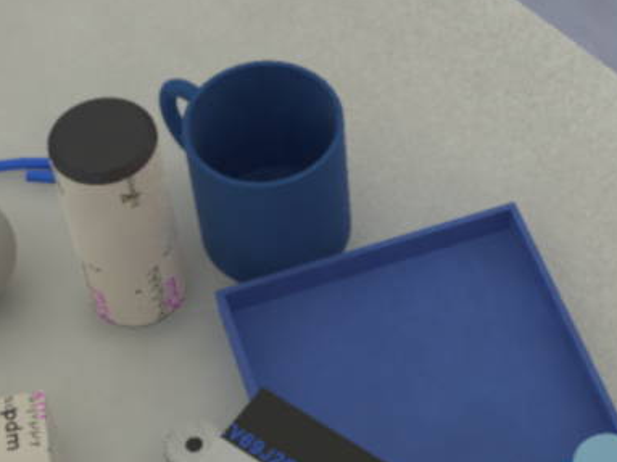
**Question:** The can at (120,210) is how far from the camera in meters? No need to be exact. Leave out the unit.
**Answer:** 0.87

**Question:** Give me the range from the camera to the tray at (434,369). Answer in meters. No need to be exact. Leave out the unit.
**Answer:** 0.93

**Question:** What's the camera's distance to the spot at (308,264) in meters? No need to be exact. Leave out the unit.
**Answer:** 0.95

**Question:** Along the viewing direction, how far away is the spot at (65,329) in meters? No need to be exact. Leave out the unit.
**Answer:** 0.96

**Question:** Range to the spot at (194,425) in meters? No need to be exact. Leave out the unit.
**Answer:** 0.91

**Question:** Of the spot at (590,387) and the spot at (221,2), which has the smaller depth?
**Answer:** spot at (590,387)

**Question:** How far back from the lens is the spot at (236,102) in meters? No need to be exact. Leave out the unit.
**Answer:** 0.96

